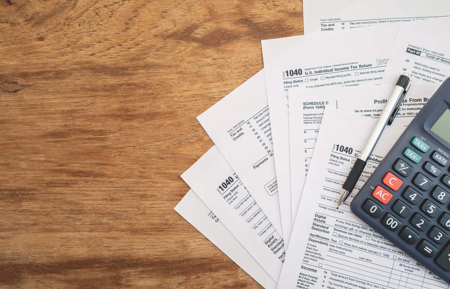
the black pen grip width (real): 0.4 inches
depth to the pen: 15.2 inches
